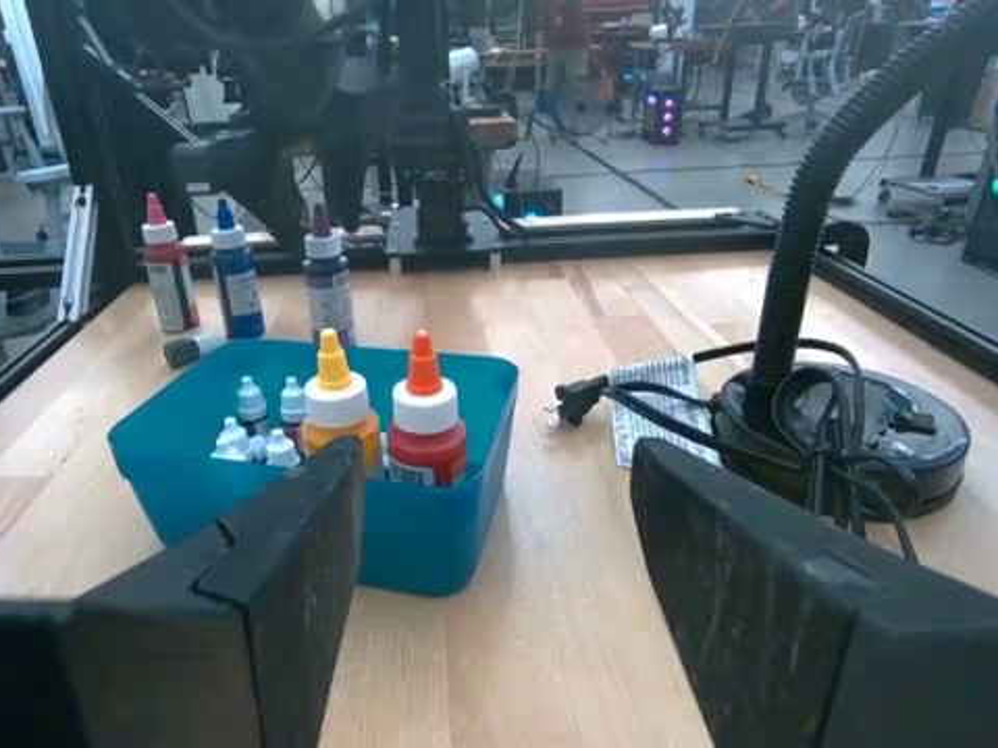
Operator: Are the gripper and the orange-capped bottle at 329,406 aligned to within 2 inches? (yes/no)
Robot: no
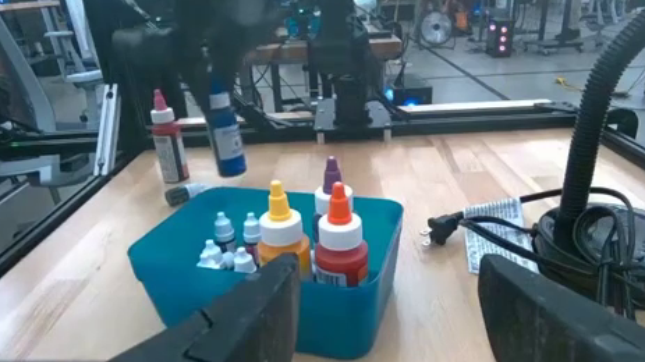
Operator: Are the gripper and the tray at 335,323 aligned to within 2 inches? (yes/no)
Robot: no
